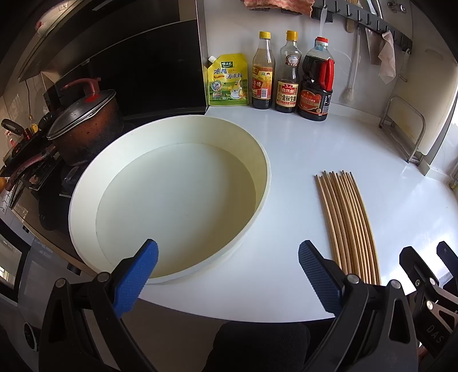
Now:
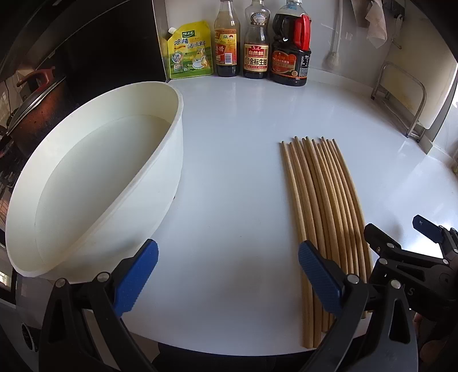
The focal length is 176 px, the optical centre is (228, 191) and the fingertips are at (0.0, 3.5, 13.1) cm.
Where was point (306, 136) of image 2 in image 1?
[332, 171]
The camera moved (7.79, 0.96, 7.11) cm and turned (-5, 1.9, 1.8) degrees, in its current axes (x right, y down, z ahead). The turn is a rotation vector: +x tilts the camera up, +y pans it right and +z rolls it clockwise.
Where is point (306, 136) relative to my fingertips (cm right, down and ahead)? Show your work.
Match in image 1: (332, 171)
Lens distortion: too large to triangulate
Estimated depth ≈ 22.2 cm
Right of the camera ≈ 10.9 cm
Down from the camera ≈ -7.8 cm
From the fingertips = (right, down, depth) − fingertips = (10.9, -7.8, 22.2) − (0.0, 3.5, 13.1) = (10.9, -11.3, 9.1) cm
Would the fingertips close on that exact spot? no
